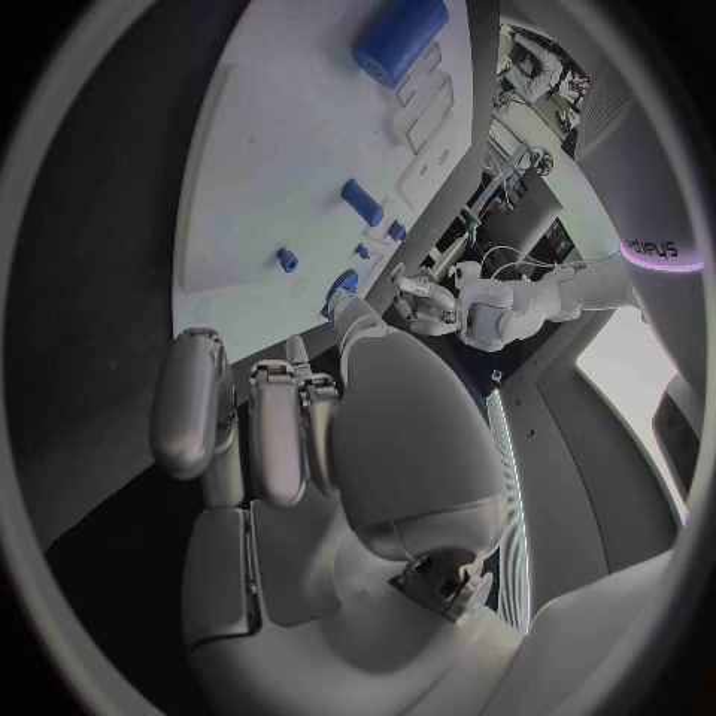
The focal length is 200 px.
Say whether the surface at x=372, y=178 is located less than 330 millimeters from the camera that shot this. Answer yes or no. yes
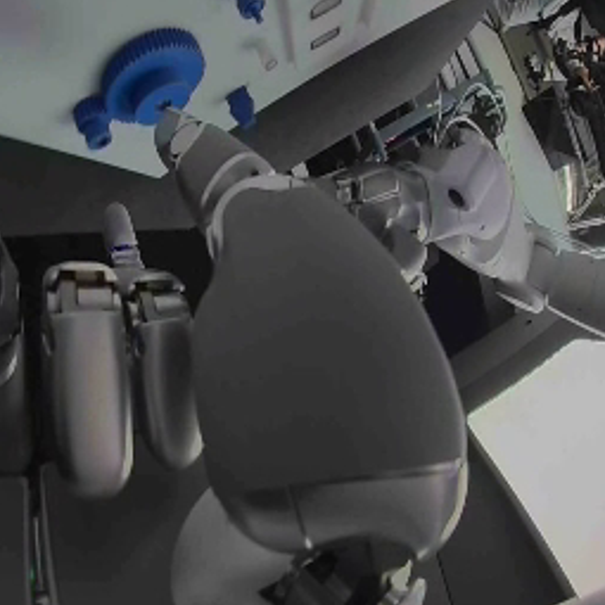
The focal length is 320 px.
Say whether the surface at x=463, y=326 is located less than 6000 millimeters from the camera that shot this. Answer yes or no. yes
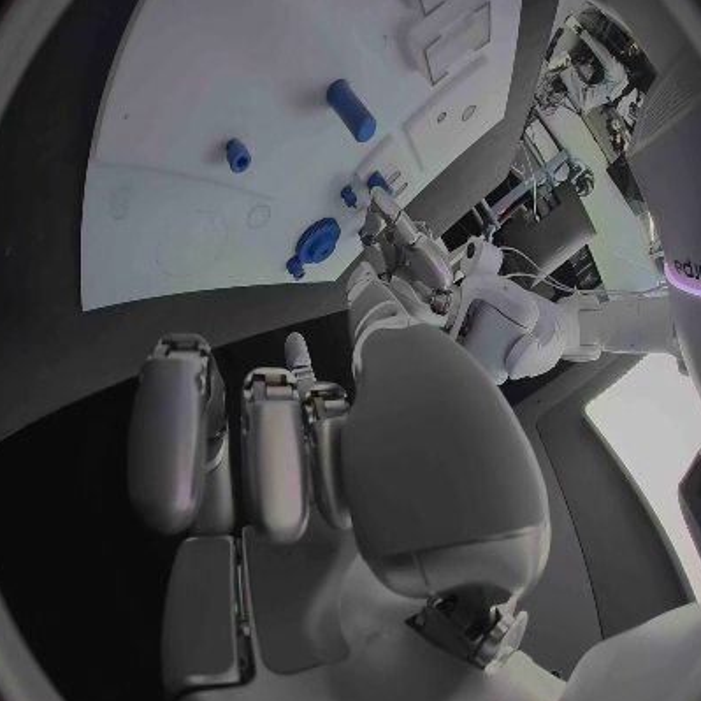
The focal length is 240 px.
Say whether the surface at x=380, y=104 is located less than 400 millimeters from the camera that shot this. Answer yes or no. yes
